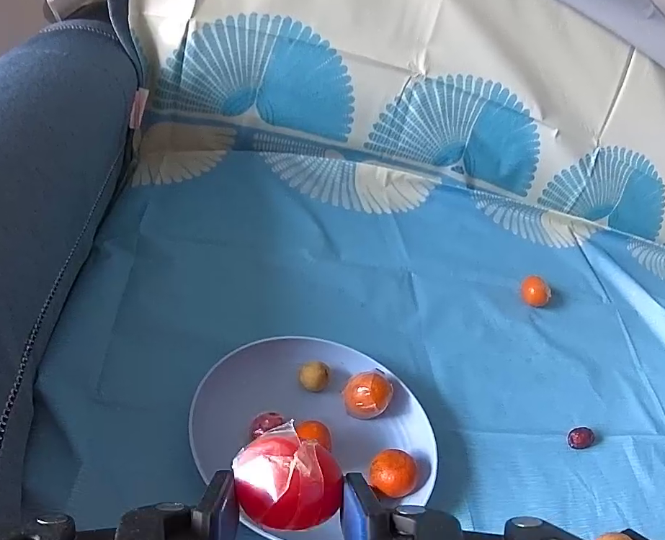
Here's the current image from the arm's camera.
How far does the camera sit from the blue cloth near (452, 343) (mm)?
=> 555mm
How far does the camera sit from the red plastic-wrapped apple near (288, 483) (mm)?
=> 131mm
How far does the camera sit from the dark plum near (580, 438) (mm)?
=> 472mm
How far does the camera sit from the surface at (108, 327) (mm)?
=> 452mm
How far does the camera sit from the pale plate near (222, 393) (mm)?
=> 407mm
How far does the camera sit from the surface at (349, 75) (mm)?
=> 694mm
